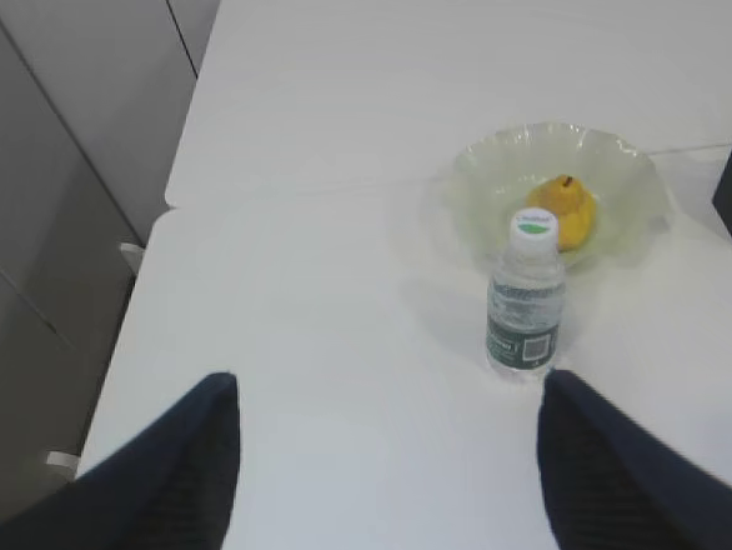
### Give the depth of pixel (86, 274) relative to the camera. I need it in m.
Close to 1.402 meters.

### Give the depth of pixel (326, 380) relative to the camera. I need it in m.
Close to 0.568 meters.

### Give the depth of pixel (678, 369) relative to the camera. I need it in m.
Close to 0.528 meters.

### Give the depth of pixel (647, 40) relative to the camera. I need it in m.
Close to 0.850 meters.

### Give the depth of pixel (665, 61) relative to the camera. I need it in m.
Close to 0.815 meters.

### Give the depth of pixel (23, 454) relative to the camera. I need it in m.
Close to 1.117 meters.

